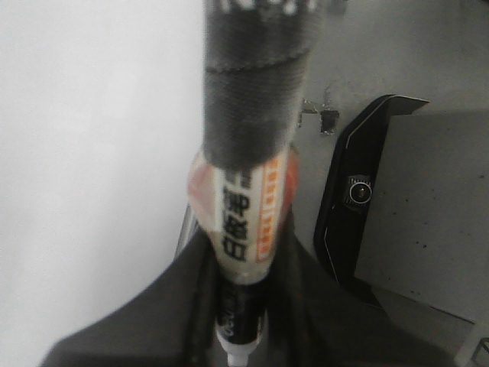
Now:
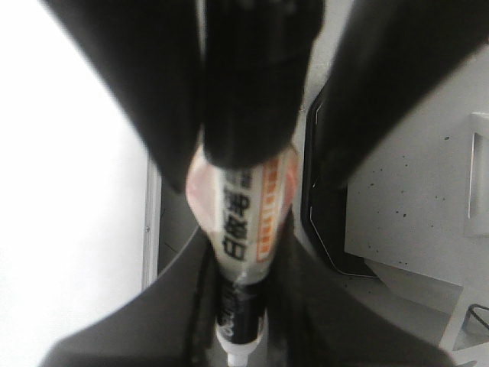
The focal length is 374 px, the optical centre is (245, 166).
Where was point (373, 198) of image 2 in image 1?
[393, 226]
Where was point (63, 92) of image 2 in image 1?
[148, 60]
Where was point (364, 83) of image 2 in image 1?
moved
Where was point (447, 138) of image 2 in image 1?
[481, 176]
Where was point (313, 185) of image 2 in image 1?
[332, 207]
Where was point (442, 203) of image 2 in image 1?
[467, 238]
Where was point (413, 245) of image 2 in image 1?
[430, 276]
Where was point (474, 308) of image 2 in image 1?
[486, 342]
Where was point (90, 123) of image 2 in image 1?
[163, 93]
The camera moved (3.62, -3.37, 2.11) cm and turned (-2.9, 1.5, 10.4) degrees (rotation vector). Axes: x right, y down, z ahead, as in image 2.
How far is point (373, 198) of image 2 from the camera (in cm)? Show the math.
In image 1: (393, 226)
Lens distortion: small
Corrected for the turn = (393, 226) rotated by (2.9, -1.5, -10.4) degrees = (388, 180)
Disparity in y = 180 - 198 = -18 px
Pixels from centre = 180 - 166 = 14 px
Depth = (focal length × move down - pixels from centre × move ahead) / disparity = (374 × (-3.37) - 14 × 2.11) / (-18) = (-1260.38 - 29.54) / (-18) = -1289.92 / (-18) = 71.7 cm
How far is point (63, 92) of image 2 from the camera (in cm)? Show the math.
In image 1: (148, 60)
Lens distortion: small
Corrected for the turn = (148, 60) rotated by (2.9, -1.5, -10.4) degrees = (116, 59)
Disparity in x = 116 - 63 = 53 px
Pixels from centre = 116 - 245 = -129 px
Depth = (focal length × move right - pixels from centre × move ahead) / disparity = (374 × 3.62 - (-129) × 2.11) / 53 = (1353.88 - (-272.19)) / 53 = 1626.07 / 53 = 30.7 cm
